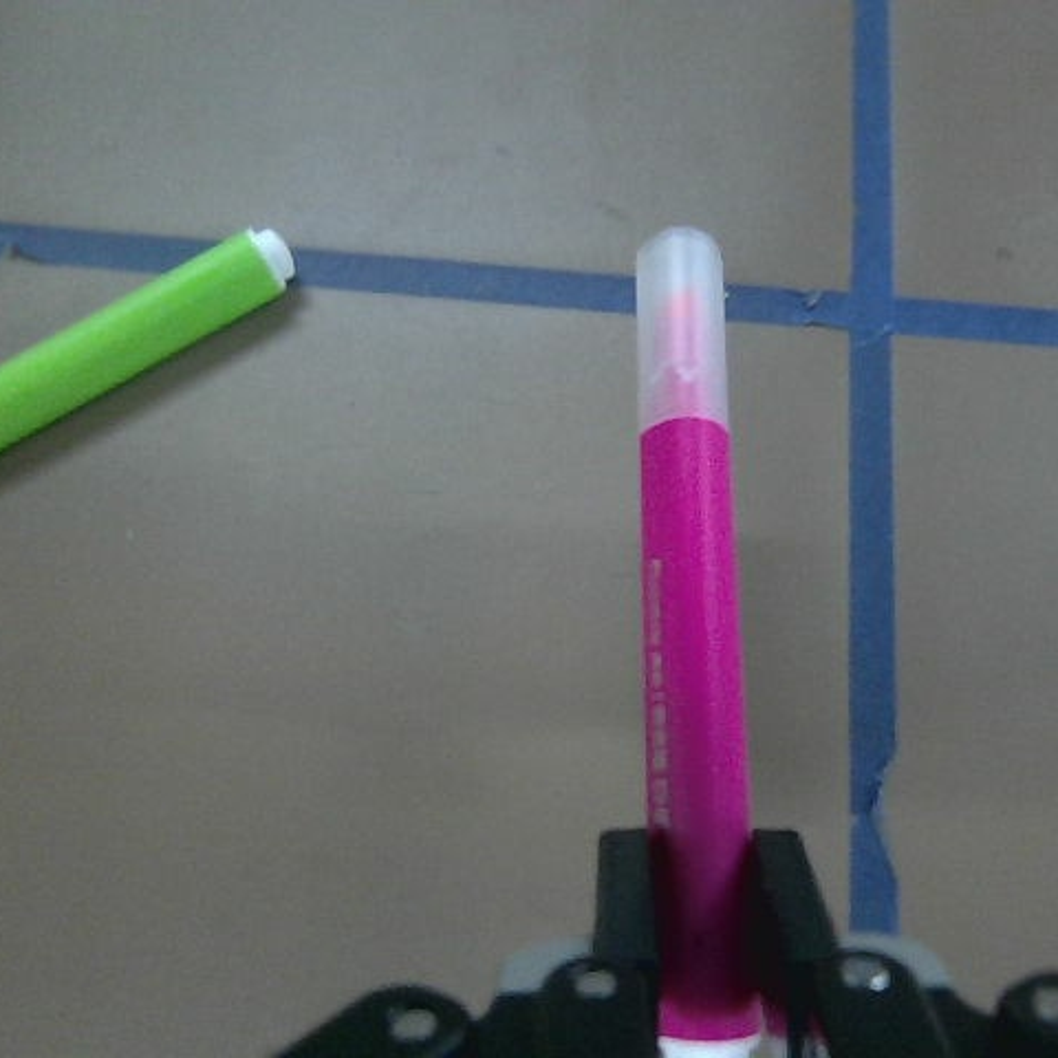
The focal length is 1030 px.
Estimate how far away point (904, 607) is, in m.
0.224
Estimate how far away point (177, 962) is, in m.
0.198
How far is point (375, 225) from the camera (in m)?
0.248
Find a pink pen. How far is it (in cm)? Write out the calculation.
Pixel: (699, 825)
Opposite edges: (645, 645), (739, 641)
Size in the image = √((739 − 645)² + (645 − 641)²) = 94 px
Physical size ≈ 1.4 cm
Depth = focal length × physical size ÷ size in the image = 1030 × 1.4 ÷ 94 = 15.3 cm
